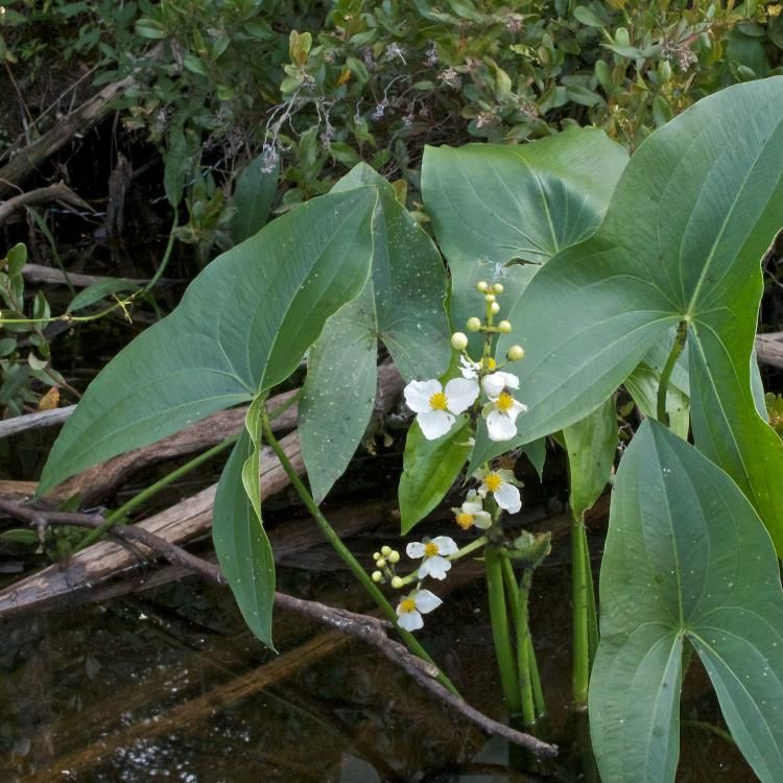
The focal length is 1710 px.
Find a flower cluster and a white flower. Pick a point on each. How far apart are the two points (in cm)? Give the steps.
Flower cluster: pixel (471, 382), depth ≈ 68.9 cm
White flower: pixel (440, 403), depth ≈ 69.7 cm
Gap in the image plane ≈ 1.5 cm
Depth gap = 69.7 − 68.9 = 0.8 cm
Straight-line distance = √(gap in the image plane² + depth gap²) = √(1.5² + 0.8²) = 1.7 cm
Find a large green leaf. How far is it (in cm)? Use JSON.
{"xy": [679, 275], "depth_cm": 72.7}
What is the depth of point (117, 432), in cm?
76.0
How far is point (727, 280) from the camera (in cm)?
71.3
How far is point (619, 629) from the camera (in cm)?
72.9
